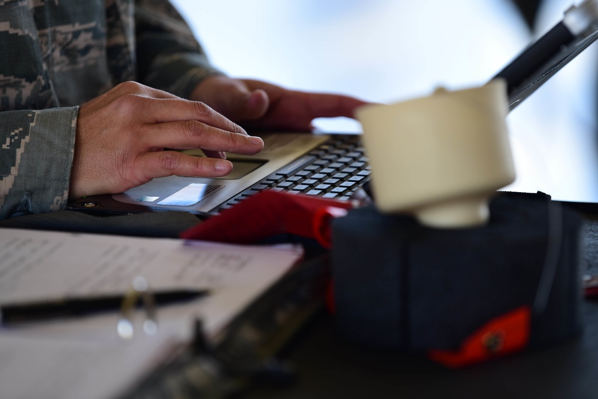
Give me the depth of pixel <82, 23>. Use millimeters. Looks like 1060 millimeters.
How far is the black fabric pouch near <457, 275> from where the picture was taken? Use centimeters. The black fabric pouch near <457, 275> sits about 50.0 centimeters away.
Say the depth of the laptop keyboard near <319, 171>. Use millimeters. Looks like 831 millimeters.
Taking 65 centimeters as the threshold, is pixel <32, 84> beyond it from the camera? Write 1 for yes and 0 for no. 1
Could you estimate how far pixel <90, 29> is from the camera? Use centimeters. It's about 107.5 centimeters away.
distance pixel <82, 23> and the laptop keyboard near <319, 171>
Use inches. About 15.2 inches.
